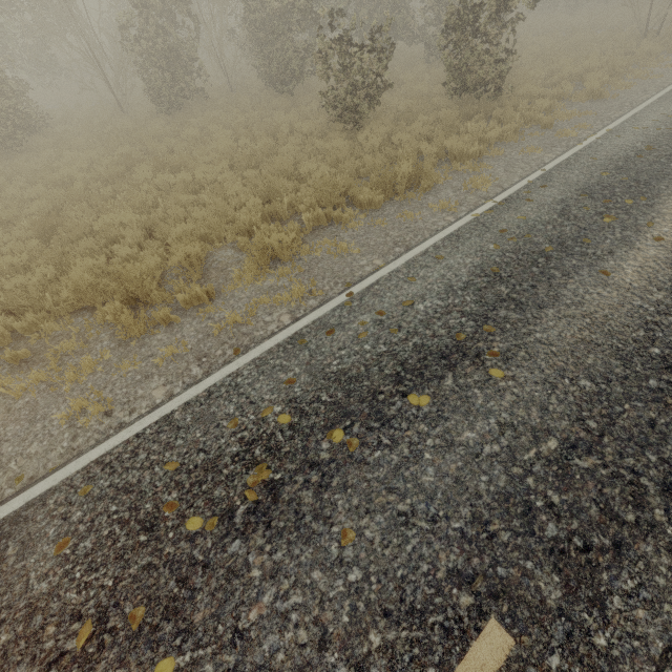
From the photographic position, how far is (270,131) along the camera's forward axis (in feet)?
38.3

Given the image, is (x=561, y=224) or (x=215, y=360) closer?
(x=215, y=360)

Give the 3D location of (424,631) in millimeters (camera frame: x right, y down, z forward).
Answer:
(611, 2036, 2314)

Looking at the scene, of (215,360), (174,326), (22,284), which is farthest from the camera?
(22,284)

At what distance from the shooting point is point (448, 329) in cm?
431

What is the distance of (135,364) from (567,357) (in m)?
5.58

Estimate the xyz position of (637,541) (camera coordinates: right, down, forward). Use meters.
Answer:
(2.27, 1.55, 2.53)

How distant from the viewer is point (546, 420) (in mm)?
3273

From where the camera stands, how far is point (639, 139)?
309 inches

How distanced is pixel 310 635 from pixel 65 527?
2.52 metres

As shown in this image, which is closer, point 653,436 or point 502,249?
point 653,436

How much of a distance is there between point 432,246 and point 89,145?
1550 centimetres

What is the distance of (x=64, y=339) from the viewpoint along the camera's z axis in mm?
5465

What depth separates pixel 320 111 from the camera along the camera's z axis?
41.4ft

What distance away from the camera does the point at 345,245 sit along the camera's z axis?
20.4 ft

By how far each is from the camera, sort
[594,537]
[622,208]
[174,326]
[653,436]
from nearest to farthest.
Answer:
[594,537] → [653,436] → [174,326] → [622,208]

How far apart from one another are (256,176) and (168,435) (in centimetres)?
781

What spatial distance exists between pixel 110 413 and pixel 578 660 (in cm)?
503

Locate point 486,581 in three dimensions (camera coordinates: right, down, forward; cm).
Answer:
(111, 180, 246)

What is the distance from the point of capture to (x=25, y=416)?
443 cm

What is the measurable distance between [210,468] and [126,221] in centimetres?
686

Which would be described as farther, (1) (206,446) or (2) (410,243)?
(2) (410,243)

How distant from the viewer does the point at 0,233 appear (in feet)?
27.5
